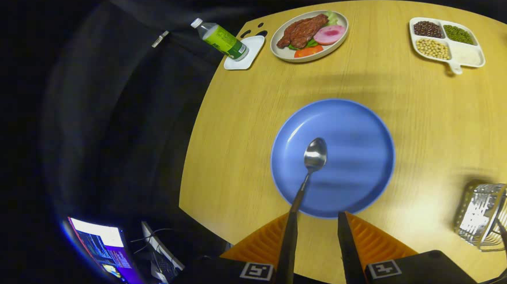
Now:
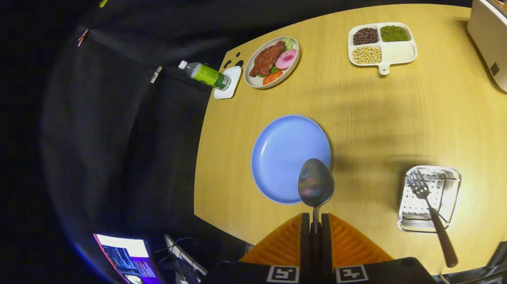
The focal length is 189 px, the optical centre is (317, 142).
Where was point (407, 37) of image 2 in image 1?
[473, 42]
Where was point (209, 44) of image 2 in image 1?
[229, 12]
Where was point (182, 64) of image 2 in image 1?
[196, 22]
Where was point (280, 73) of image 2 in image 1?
[319, 48]
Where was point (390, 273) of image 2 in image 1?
on the gripper
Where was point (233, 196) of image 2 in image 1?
[233, 194]
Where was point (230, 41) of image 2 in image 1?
[253, 12]
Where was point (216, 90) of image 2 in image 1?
[228, 59]
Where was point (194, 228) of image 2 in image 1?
[176, 220]
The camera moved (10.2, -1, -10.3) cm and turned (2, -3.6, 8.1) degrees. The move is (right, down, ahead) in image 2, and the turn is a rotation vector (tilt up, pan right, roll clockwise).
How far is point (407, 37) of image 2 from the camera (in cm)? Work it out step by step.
Same point in image 1: (473, 42)
Lens distortion: too large to triangulate
Estimated depth ≈ 33.2 cm
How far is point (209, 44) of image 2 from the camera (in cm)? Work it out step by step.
Same point in image 1: (229, 12)
Lens distortion: too large to triangulate
Estimated depth ≈ 66.1 cm
